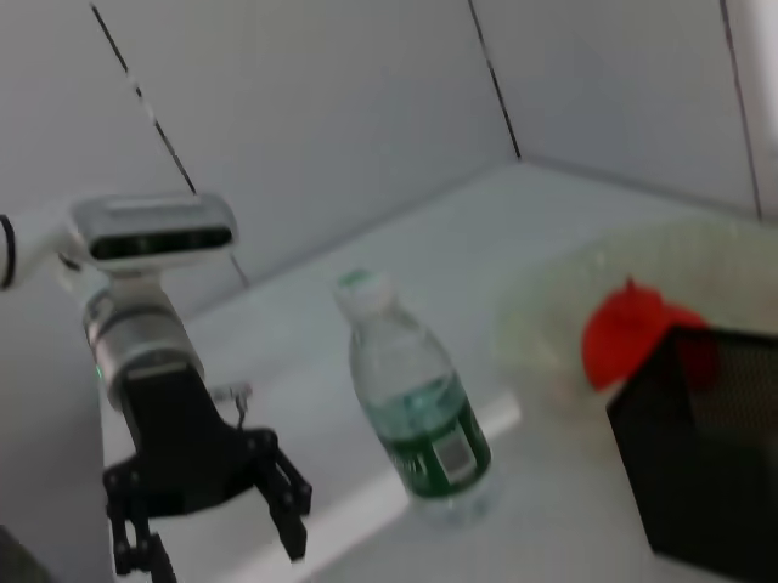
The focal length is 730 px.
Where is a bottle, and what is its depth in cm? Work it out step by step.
Location: (413, 407)
Endpoints: (368, 417), (457, 373)
Size in pixels = √((457 - 368)² + (417 - 373)²) = 99 px
Physical size ≈ 5.8 cm
Distance from the camera = focal length × physical size / size in pixels = 730 × 5.8 / 99 = 42.8 cm
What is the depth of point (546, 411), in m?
0.519
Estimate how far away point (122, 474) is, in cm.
36.8
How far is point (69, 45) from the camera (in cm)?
78.6
